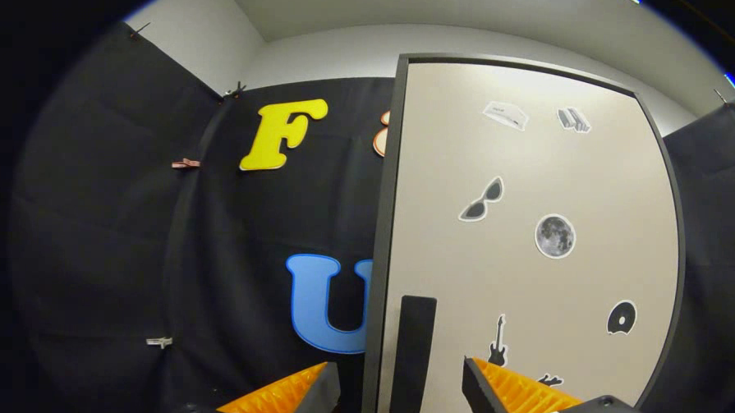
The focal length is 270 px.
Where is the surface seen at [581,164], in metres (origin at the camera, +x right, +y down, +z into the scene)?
(0.235, -0.067, 0.231)

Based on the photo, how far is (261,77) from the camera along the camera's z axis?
1190 millimetres

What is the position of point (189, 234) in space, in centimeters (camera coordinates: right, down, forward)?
(-71.0, 9.0, 89.6)

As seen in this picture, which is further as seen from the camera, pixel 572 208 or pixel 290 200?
pixel 290 200

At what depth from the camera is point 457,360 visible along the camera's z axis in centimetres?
20.6

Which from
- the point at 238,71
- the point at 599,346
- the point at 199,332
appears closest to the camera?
the point at 599,346

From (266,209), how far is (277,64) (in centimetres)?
97.5

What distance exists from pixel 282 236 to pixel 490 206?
721mm

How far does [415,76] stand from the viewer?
0.333 meters

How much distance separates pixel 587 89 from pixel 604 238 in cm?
25.9

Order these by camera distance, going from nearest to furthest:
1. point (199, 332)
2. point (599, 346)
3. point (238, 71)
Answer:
1. point (599, 346)
2. point (199, 332)
3. point (238, 71)

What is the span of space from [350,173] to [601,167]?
2.307 feet

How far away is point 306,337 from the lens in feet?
2.315

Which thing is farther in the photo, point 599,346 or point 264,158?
point 264,158

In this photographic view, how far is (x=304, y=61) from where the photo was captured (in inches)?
46.47

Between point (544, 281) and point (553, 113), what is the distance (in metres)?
0.235

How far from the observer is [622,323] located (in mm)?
160

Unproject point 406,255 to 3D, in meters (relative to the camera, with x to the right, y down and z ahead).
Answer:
(0.037, 0.055, 0.256)

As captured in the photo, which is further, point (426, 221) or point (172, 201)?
point (172, 201)

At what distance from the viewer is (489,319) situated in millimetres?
212

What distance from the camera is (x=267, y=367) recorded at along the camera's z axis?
0.708 meters

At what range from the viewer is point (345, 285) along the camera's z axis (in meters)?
0.735

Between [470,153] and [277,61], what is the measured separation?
4.692 feet
